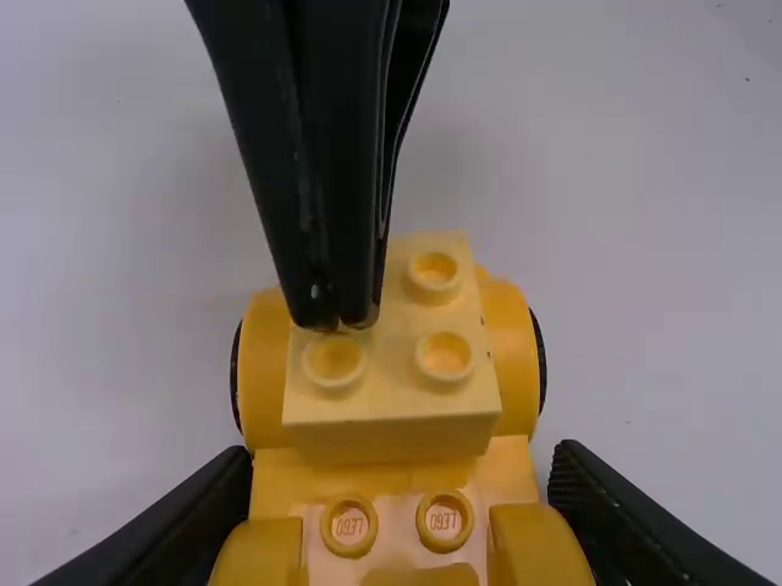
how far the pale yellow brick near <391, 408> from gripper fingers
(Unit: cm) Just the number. 3.3
